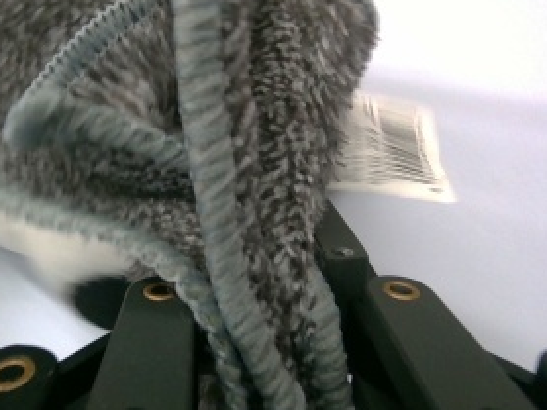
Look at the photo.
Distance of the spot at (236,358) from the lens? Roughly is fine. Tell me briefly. From where the picture was taken, the spot at (236,358) is about 7cm away.
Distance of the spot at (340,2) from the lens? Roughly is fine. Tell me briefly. From where the picture was taken, the spot at (340,2) is about 9cm away.
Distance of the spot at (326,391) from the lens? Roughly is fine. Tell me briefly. From where the picture was taken, the spot at (326,391) is about 7cm away.
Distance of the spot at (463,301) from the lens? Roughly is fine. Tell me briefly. From where the picture was taken, the spot at (463,301) is about 20cm away.
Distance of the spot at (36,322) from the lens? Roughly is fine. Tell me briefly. From where the picture was taken, the spot at (36,322) is about 26cm away.
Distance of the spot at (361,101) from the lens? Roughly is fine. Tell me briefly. From where the picture was taken, the spot at (361,101) is about 26cm away.
